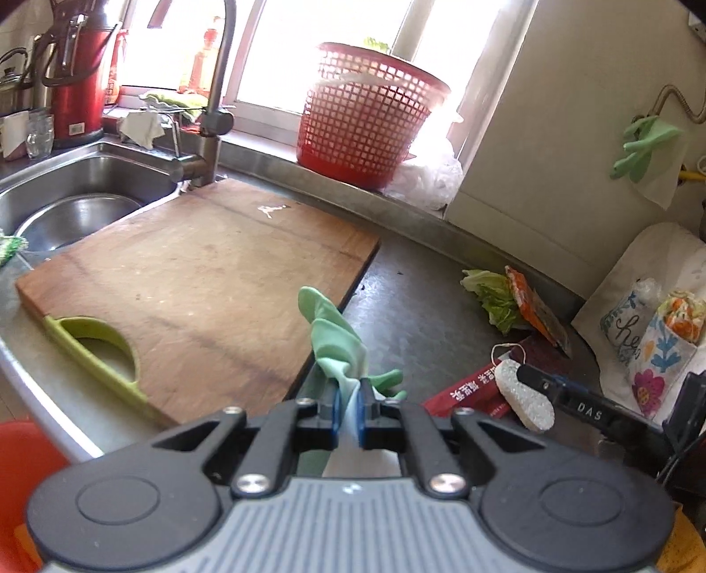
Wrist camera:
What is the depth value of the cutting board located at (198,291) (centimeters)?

It's about 25.9 centimeters away.

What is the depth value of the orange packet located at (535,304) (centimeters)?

It's about 40.4 centimeters away.

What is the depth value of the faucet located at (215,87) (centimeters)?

It's about 39.3 centimeters away.

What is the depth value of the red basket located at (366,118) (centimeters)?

It's about 42.9 centimeters away.

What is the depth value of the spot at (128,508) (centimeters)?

It's about 4.2 centimeters away.

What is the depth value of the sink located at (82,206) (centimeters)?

It's about 48.2 centimeters away.

